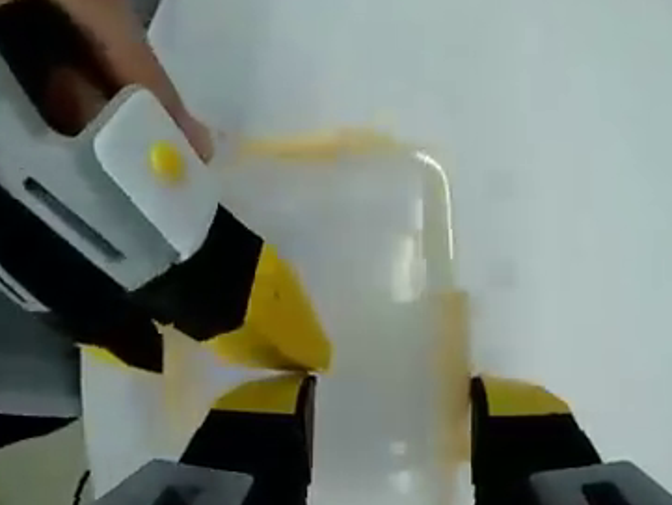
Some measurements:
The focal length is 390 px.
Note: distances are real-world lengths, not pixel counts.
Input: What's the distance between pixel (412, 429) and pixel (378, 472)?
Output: Roughly 3.1 cm.
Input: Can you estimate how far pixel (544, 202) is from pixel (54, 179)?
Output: My estimate is 21.2 cm.
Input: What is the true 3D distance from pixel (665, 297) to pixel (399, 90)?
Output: About 20.3 cm.
